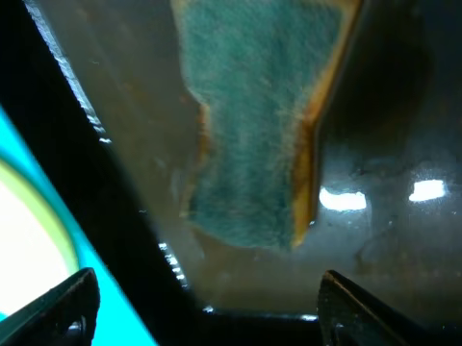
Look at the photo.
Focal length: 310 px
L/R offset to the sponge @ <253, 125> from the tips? Looks like 1.5 cm right.
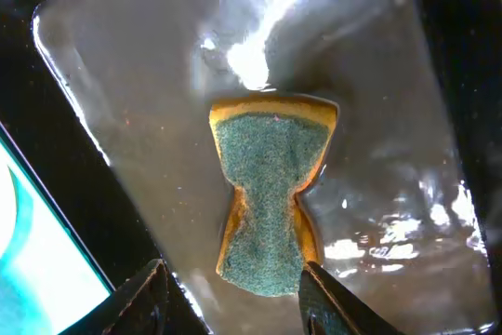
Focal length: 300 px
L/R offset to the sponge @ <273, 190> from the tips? Looks like 1.8 cm right.
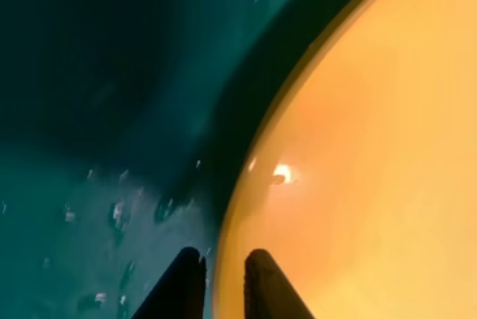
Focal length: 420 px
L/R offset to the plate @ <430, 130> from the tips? Looks like 5.2 cm right.
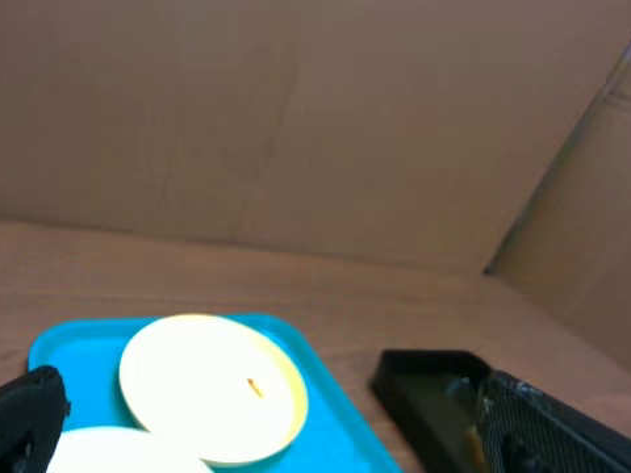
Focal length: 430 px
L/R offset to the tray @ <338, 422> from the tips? Looks like 7.1 cm right.
